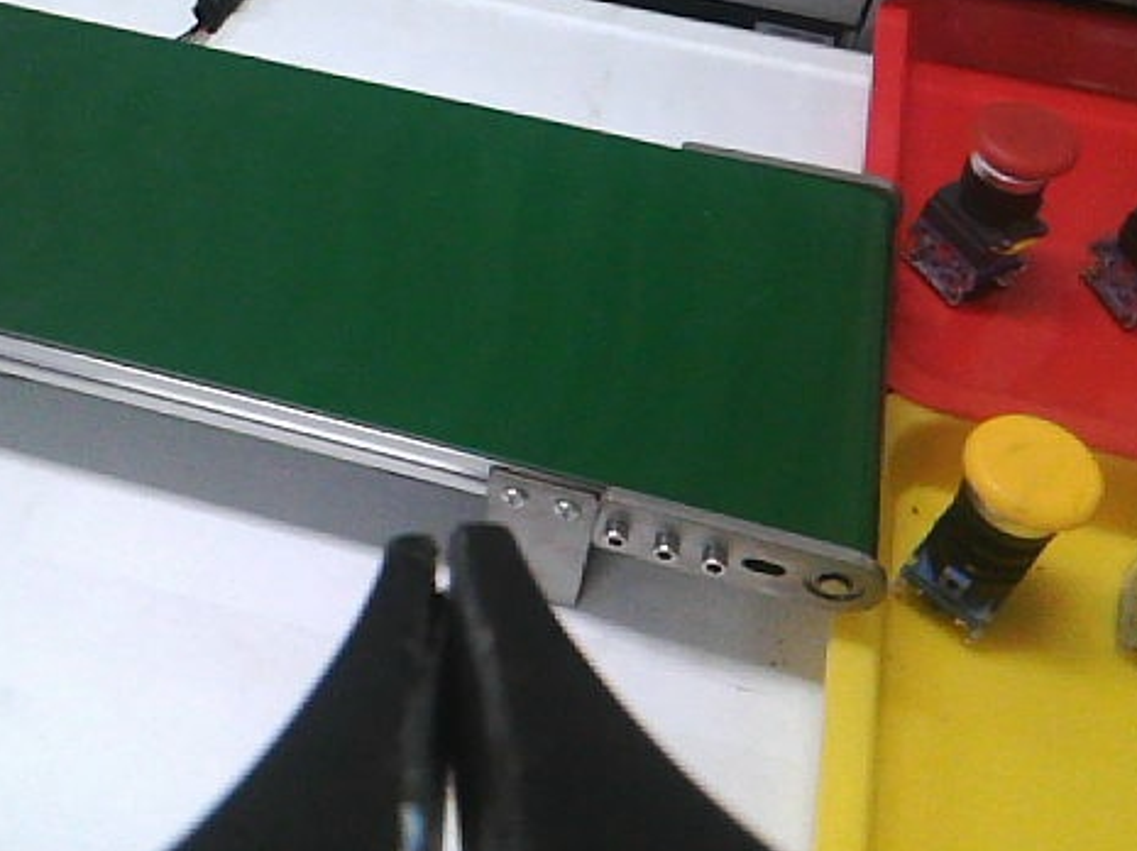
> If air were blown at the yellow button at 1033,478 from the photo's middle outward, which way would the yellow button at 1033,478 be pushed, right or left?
right
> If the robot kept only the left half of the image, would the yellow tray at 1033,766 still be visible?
no
